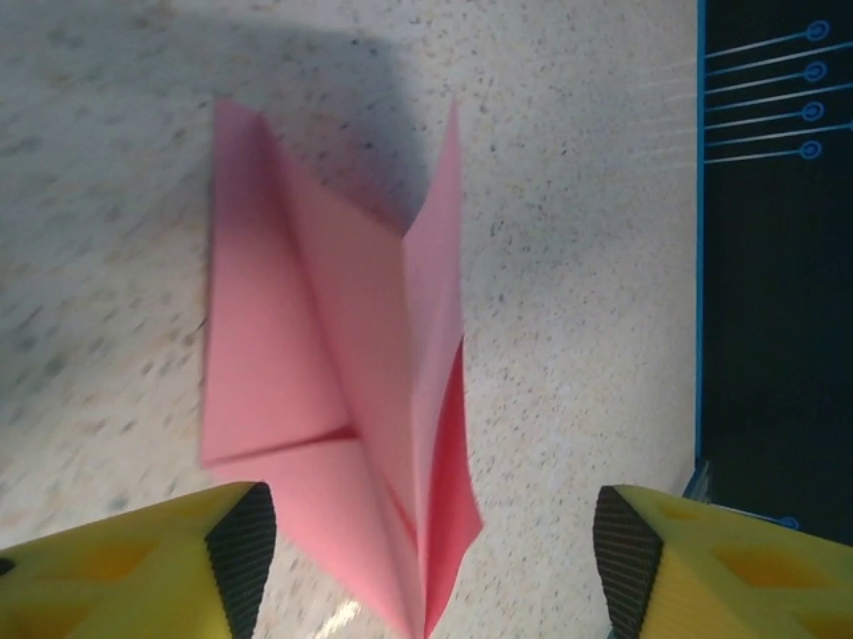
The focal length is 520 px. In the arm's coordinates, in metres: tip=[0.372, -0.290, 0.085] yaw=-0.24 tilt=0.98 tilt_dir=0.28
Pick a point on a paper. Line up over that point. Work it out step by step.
Paper: pixel (336, 402)
Spot straight below the gripper: (219, 438)
Error right in the image: about 0.041 m
Error up in the image: about 0.003 m
Image right, in the arm's axes = (cos(yaw), sin(yaw)) = (cos(-0.24), sin(-0.24)) = (0.971, -0.238)
Image up, in the arm's axes = (-sin(yaw), cos(yaw)) = (0.238, 0.971)
Move = error right * image right + error up * image up = 0.041 * (0.971, -0.238) + 0.003 * (0.238, 0.971) = (0.041, -0.007) m
New position = tip + move = (0.372, -0.290) + (0.041, -0.007) = (0.413, -0.297) m
Length of the move = sqrt(0.041^2 + (-0.007)^2) = 0.042 m
Already lined up (within 0.02 m)? 0.042 >= 0.02, so no
